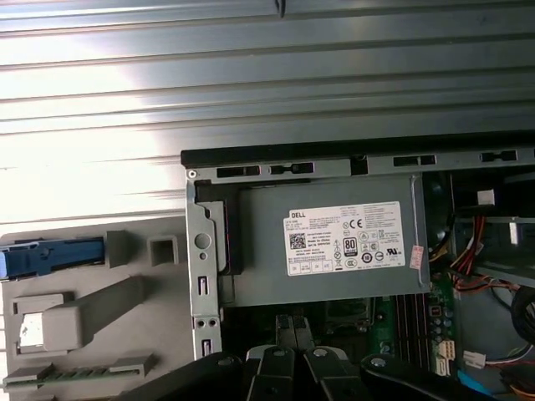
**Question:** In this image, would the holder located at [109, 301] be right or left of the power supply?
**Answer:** Left.

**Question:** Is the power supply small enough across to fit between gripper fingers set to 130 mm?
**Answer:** Yes.

